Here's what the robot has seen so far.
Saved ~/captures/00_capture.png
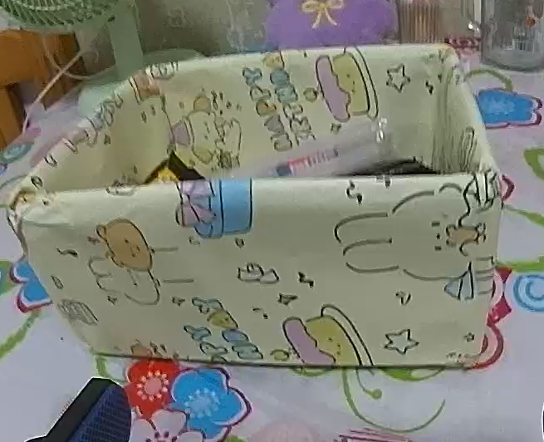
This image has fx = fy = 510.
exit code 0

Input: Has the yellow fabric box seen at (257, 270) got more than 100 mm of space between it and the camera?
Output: yes
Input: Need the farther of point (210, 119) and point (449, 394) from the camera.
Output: point (210, 119)
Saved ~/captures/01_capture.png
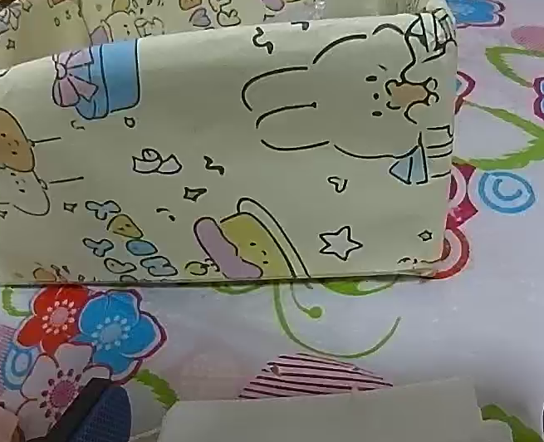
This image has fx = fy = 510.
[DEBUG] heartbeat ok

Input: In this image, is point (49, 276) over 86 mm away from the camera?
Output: yes
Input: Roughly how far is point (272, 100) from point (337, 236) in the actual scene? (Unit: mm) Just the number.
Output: 52
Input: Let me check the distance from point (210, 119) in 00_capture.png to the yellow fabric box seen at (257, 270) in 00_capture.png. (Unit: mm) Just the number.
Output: 158
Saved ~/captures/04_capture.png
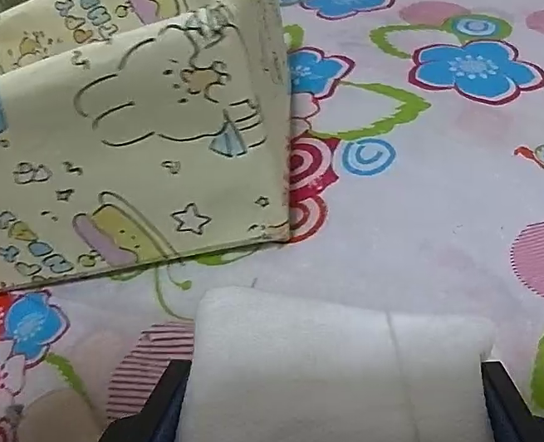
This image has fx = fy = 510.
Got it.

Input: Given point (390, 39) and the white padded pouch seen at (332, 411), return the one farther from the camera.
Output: point (390, 39)
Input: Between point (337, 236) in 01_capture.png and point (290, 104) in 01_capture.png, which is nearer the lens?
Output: point (290, 104) in 01_capture.png
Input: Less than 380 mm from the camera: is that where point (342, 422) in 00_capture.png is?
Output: yes
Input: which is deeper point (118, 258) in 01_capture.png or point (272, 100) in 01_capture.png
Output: point (118, 258) in 01_capture.png
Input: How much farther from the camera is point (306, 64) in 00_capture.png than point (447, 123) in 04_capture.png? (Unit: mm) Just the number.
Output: 51
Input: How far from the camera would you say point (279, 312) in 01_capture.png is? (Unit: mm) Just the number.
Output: 179
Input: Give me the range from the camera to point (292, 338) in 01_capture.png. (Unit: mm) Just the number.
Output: 170
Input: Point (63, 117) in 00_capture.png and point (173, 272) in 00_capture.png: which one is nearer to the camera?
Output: point (173, 272) in 00_capture.png
